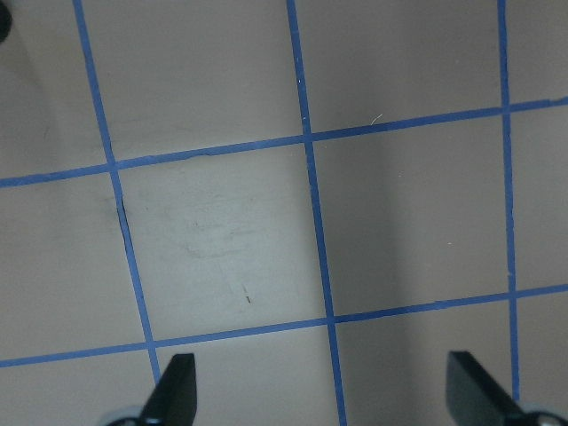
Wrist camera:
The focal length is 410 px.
distance the point at 348,193 and the point at 267,113
(A) 140 mm (B) 297 mm
A
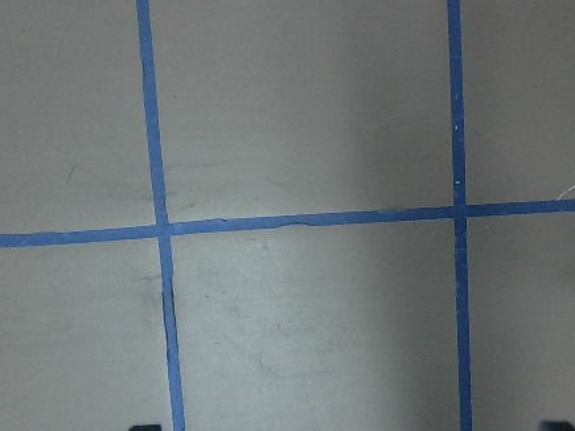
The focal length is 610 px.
distance the point at 377,208 and the point at 169,163
(A) 104 mm (B) 63 mm (C) 171 mm (D) 38 mm
C
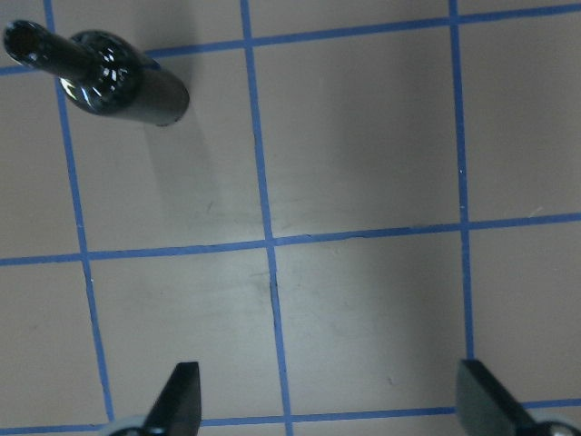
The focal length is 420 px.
distance the point at 442,385 and the point at 522,148
(A) 647 mm (B) 73 mm (C) 312 mm (D) 151 mm
C
